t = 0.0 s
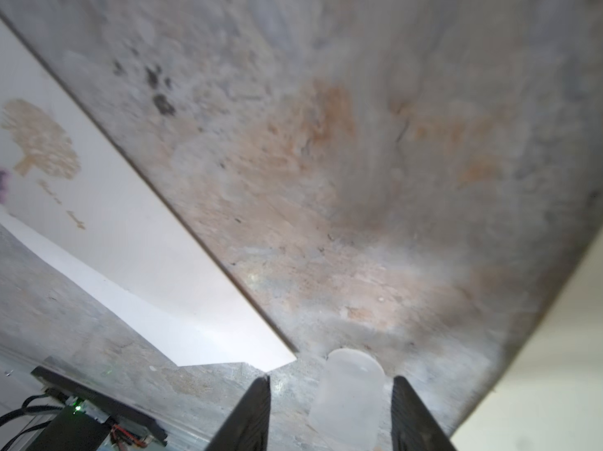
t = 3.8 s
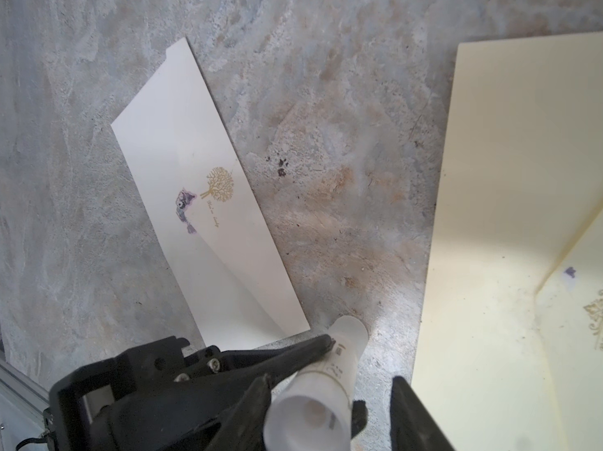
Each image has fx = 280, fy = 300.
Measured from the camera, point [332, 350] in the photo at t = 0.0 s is 11.5 cm away.
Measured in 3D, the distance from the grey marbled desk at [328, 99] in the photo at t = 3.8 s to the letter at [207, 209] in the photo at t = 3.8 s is 12.3 cm.
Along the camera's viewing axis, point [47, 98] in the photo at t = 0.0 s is 9.4 cm out.
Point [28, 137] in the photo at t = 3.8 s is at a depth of 35.2 cm.
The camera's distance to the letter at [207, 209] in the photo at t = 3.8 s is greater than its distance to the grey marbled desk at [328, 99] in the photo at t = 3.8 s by 5.7 cm.
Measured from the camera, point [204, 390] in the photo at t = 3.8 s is 10.3 cm away.
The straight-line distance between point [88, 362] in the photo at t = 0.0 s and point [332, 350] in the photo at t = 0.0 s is 29.8 cm.
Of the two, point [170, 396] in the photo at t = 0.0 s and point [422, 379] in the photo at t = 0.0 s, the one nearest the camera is point [422, 379] in the photo at t = 0.0 s.
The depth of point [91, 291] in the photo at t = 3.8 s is 33.4 cm.
